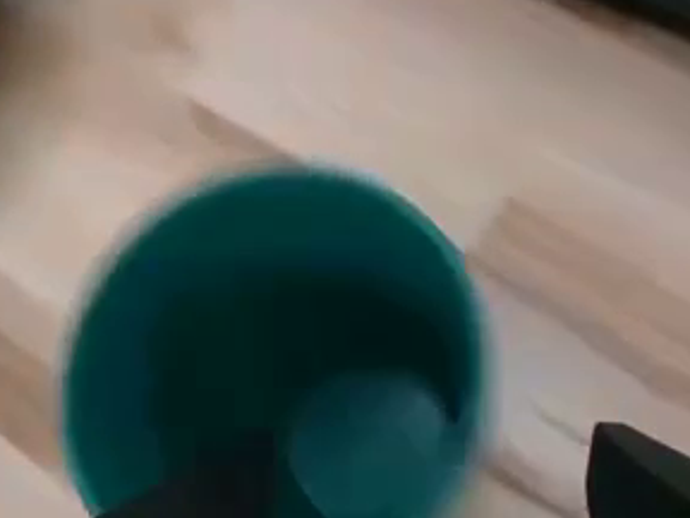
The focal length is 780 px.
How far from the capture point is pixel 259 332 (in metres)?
0.194

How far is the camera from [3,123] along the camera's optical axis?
0.968ft

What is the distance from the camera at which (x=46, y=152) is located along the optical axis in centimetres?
28.6

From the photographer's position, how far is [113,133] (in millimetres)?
282

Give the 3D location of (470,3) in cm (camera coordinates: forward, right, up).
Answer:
(26.7, 4.2, 8.5)

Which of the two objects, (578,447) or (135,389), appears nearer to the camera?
(135,389)

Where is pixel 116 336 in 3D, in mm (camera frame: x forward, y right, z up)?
(150, -44, -15)

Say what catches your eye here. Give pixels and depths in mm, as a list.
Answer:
- cup (281, 380): 216 mm

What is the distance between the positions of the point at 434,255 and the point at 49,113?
0.651 feet

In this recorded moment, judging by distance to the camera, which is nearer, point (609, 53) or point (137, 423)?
point (137, 423)

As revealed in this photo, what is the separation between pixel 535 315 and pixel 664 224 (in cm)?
4.6

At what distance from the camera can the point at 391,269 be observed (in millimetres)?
176

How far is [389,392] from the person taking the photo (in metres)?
0.225

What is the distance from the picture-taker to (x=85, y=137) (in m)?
0.284

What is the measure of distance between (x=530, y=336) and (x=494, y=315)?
12 mm

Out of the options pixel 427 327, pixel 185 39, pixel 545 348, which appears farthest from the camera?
pixel 185 39

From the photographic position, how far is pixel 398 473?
8.55 inches

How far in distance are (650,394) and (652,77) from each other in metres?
0.099
